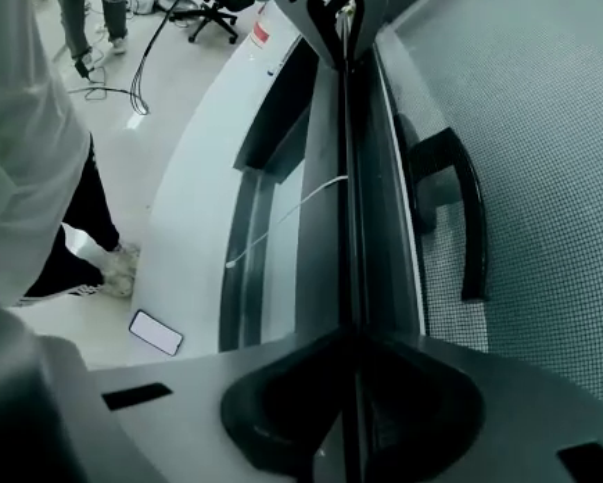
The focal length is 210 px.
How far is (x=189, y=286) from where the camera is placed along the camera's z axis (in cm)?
70.0

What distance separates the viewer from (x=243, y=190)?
2.608ft

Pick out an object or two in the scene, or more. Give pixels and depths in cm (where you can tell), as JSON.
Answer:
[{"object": "black handle", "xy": [472, 213], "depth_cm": 9.8}, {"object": "bar", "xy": [350, 172]}]

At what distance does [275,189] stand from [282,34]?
3.078ft

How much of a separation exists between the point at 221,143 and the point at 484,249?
953mm

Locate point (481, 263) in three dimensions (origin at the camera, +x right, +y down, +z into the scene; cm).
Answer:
(9.7, 1.4, 8.8)

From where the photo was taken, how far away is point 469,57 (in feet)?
0.412

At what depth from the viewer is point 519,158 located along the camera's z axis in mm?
89

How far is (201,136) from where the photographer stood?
31.65 inches

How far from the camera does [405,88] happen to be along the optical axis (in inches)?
7.84

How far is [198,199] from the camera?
0.781 meters

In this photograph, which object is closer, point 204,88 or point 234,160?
point 234,160

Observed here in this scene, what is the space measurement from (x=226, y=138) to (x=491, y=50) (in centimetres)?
91.8

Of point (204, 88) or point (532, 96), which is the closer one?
point (532, 96)

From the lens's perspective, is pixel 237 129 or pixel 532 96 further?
pixel 237 129

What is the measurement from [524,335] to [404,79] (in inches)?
11.93

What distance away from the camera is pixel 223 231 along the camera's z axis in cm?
79.7

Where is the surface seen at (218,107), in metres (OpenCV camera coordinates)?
(-0.390, -0.566, 0.823)
